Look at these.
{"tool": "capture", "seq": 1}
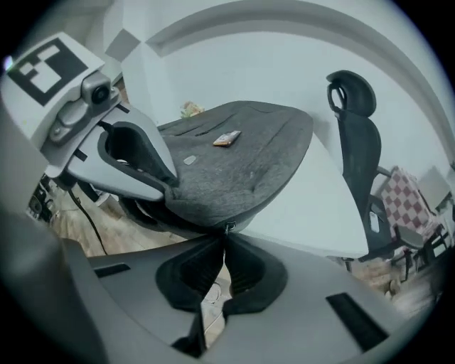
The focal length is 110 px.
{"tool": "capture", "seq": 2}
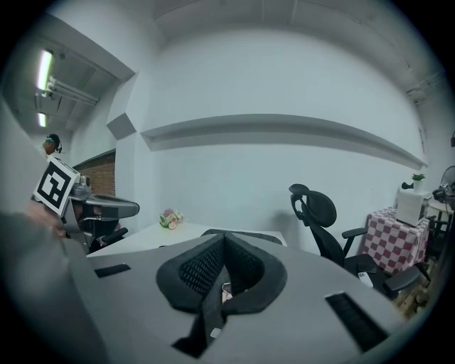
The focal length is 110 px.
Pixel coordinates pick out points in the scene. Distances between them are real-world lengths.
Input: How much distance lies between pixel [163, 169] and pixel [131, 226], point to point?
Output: Approx. 62.9 cm.
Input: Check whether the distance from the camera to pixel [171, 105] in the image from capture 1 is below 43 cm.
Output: No.
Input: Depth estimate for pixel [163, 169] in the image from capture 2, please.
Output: Approx. 88.6 cm.
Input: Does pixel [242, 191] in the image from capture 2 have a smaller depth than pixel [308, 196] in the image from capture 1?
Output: No.
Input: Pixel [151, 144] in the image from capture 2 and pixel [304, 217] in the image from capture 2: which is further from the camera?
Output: Pixel [151, 144] in the image from capture 2.
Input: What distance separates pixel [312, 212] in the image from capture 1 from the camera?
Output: Approx. 13.4 cm.
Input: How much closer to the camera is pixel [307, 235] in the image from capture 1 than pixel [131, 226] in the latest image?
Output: 64.9 cm.
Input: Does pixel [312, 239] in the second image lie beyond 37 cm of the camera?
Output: Yes.
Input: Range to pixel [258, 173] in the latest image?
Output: Approx. 75.3 cm.
